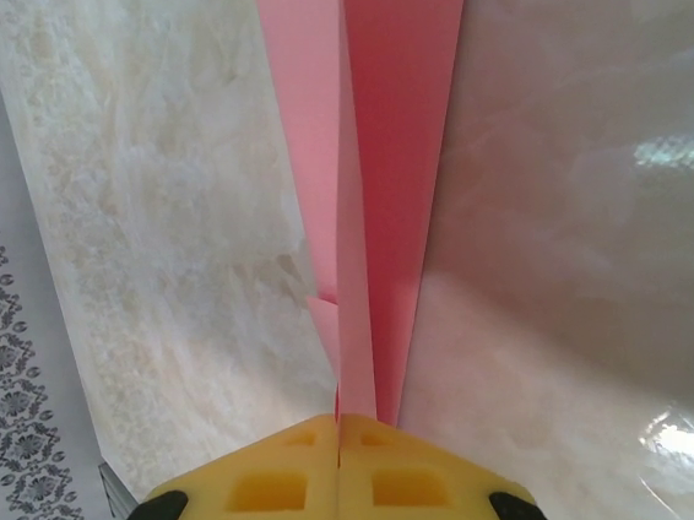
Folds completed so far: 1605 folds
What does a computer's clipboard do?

It temporarily holds text or other data that you have copied or cut so you can paste it elsewhere.

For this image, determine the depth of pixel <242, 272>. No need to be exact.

Around 197 millimetres.

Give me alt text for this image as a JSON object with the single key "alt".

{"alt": "Yellow gripper jaws at the end of a folded pink paper above a glossy marble-patterned surface"}

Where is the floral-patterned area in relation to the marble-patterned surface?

The floral-patterned area is to the left of the marble-patterned surface.

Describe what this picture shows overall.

Yellow gripper jaws at the bottom of the view meet at the end of a piece of folded pink paper. The paper lies over a shiny, marble-patterned surface in cream and pinkish-beige tones. At the left edge there is a pale grey area with a dark floral pattern.

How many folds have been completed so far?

So far, 1605 folds have been completed.

